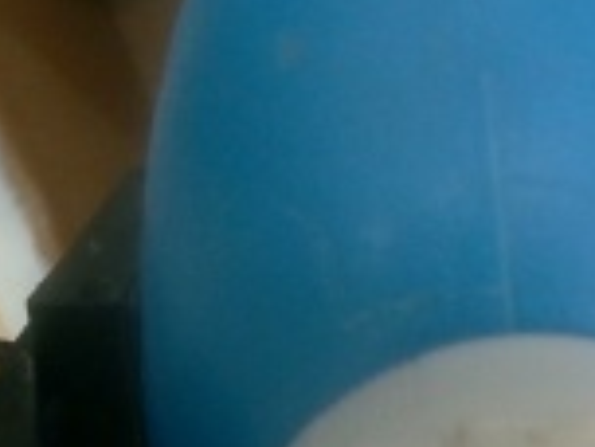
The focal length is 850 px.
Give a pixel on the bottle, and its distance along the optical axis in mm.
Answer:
[491,143], 68 mm

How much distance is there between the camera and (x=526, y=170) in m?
0.067

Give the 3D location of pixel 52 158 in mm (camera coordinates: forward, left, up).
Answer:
(314, 88, 24)

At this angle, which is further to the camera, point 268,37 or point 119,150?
point 119,150

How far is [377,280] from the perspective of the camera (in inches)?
2.66

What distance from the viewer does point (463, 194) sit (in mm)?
68

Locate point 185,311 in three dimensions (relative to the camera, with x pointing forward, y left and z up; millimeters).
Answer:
(76, 10, -8)

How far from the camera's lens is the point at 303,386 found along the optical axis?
6.9cm

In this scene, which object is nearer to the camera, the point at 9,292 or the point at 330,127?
the point at 330,127

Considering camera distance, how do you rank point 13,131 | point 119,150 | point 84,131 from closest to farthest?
point 13,131
point 84,131
point 119,150

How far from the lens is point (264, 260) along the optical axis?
0.072 metres

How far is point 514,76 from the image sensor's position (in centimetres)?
6.9

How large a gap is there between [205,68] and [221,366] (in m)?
0.027

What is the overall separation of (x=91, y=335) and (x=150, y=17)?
361 mm

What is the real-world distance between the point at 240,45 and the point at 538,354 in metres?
0.038

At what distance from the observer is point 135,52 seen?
0.424 metres

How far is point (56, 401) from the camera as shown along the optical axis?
0.082 m

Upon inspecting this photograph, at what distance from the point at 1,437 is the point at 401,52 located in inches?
1.74
